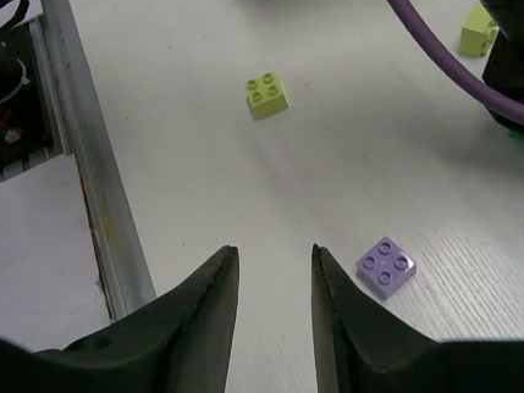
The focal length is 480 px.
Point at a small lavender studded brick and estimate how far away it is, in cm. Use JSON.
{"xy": [385, 267], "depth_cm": 34.8}
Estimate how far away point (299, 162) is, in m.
0.426
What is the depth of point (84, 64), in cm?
54.9
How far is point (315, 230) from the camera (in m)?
0.394
